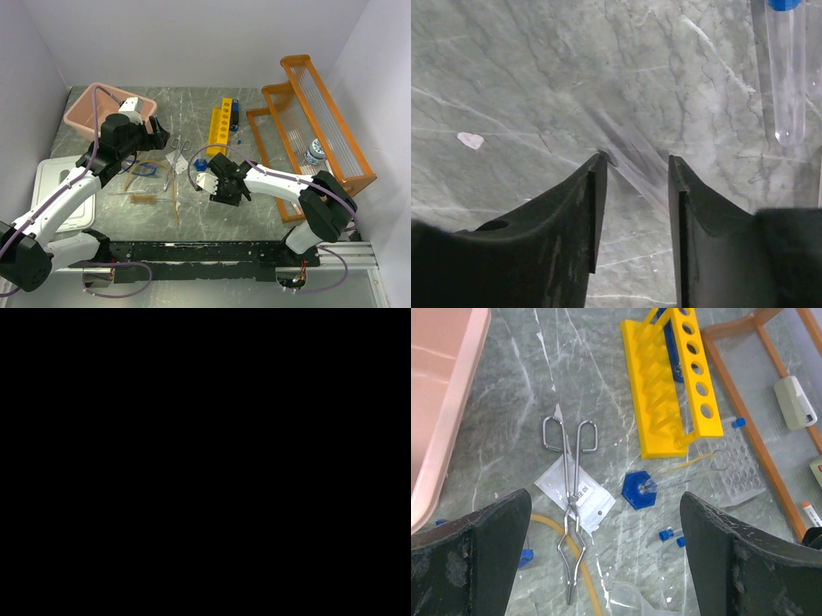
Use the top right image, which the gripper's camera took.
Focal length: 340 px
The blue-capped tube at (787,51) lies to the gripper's right.
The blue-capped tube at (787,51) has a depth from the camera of 133 mm.
